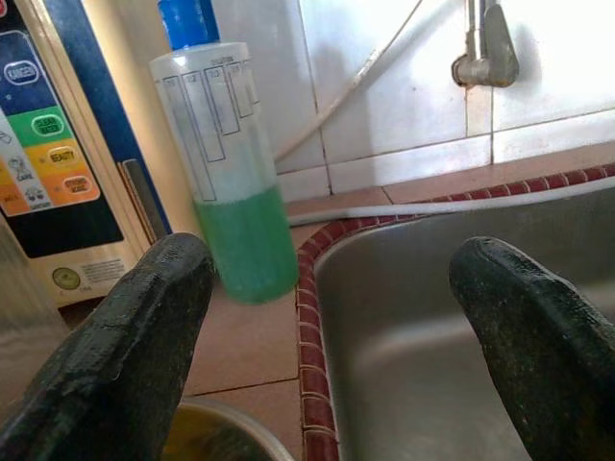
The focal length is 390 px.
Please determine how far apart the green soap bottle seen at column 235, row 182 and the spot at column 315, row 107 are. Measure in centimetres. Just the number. 19.9
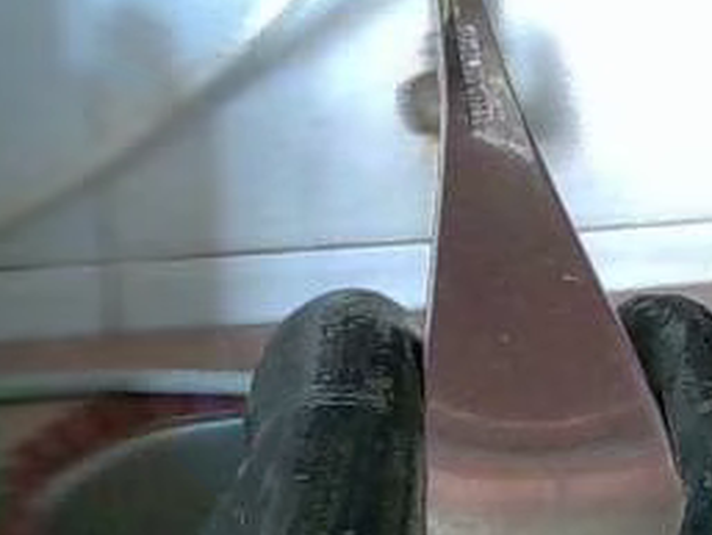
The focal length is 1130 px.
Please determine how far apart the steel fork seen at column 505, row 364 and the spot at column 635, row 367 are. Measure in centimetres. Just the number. 1.0
